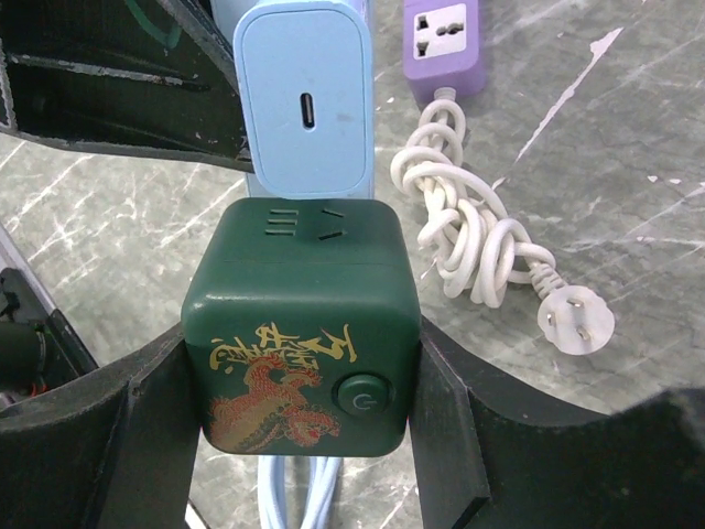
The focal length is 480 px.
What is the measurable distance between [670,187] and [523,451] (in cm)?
27.5

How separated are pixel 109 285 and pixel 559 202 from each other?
0.370 meters

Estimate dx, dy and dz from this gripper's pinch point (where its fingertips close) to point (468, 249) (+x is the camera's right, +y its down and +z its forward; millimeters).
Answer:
(76, -26, 113)

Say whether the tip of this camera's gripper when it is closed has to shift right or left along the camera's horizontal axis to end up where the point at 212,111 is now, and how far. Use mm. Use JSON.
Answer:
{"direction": "left", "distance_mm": 28}

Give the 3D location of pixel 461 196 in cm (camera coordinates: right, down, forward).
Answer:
(6.4, -4.0, 28.6)

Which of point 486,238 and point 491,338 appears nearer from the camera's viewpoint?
point 486,238

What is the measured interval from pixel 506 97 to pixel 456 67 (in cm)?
4.2

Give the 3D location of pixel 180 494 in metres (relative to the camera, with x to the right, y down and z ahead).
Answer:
(-0.042, 0.056, 0.113)

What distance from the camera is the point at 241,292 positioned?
0.107 meters

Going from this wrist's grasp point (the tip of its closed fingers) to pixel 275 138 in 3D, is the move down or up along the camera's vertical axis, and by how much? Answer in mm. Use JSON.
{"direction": "up", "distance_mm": 47}

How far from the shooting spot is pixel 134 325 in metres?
0.399

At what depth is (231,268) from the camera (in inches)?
4.48

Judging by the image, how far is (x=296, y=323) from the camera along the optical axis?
0.350ft

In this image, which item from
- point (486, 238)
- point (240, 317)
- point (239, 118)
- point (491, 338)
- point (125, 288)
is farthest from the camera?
point (125, 288)

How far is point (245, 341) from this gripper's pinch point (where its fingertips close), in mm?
42

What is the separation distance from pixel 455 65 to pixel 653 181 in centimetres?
13.4

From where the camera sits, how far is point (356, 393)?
4.46 inches

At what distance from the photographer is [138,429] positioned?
0.089m

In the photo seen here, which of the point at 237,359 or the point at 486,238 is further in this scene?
the point at 486,238

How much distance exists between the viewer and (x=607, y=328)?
238 millimetres

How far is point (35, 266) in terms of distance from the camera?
0.462m

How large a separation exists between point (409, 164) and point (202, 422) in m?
0.209

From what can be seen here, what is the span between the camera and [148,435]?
0.093 m

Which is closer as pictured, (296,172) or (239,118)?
(296,172)

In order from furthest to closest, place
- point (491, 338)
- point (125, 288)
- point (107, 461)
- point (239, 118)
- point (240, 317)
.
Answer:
point (125, 288)
point (491, 338)
point (239, 118)
point (240, 317)
point (107, 461)

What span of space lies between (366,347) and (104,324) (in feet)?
1.241

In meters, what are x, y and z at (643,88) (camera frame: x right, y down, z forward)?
(0.172, -0.104, 0.288)
